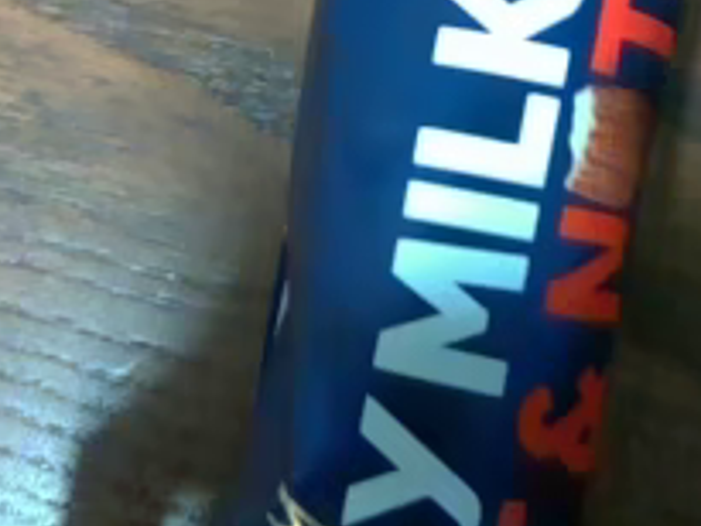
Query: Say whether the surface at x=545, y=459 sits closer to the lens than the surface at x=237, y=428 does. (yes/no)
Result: yes
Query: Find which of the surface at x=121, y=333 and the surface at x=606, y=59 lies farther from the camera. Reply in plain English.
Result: Of the pair the surface at x=121, y=333 and the surface at x=606, y=59, the one farther out is the surface at x=121, y=333.
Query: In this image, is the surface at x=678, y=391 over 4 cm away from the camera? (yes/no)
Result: yes
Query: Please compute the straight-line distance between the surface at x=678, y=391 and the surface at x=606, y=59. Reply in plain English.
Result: The distance separating the surface at x=678, y=391 and the surface at x=606, y=59 is roughly 3.4 cm.
